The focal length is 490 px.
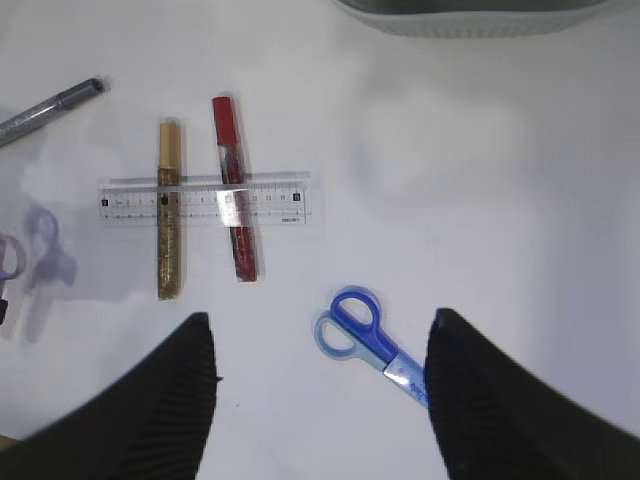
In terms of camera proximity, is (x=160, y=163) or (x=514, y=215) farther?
(x=160, y=163)

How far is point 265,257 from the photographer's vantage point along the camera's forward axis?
1.157ft

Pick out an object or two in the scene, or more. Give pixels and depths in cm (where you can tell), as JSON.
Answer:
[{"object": "green basket", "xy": [470, 18], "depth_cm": 21.1}, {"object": "silver pen", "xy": [50, 111], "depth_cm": 37.9}, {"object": "clear ruler", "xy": [205, 200]}, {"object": "red glue tube", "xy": [243, 253], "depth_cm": 34.7}, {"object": "gold glue tube", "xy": [168, 214], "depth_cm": 36.0}]

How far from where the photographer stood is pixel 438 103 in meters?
0.31

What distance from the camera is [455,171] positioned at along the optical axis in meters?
0.31

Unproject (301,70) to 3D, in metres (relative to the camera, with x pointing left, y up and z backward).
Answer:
(0.014, 0.101, -0.329)

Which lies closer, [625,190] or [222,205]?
[625,190]

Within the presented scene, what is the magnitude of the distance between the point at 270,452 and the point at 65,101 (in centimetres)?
30.6

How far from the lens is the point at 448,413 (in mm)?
102

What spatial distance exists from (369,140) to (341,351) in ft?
0.48

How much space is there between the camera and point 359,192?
32.8 cm

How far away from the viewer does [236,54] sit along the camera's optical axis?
1.117 feet

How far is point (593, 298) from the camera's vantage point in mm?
295

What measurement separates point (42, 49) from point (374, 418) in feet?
1.23

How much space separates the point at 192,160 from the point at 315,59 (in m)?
0.12

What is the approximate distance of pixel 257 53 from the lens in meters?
0.34

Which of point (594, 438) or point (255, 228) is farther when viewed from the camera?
point (255, 228)

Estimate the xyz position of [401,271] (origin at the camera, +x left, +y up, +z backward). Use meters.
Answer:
(-0.053, -0.033, -0.326)
